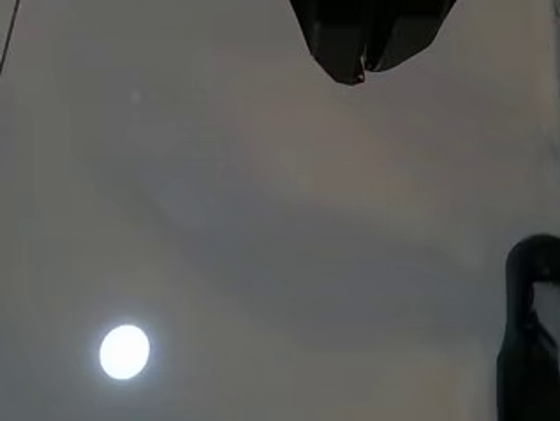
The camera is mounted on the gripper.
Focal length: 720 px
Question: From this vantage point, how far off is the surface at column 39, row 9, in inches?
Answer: 28.0 in.

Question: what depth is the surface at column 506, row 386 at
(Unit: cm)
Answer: 56.4 cm.

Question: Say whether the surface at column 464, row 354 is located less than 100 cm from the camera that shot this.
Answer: Yes.

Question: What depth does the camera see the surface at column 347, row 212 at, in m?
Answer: 0.628 m.

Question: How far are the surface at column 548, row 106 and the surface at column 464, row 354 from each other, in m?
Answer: 0.231 m.

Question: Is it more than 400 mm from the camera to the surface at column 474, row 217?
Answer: Yes.

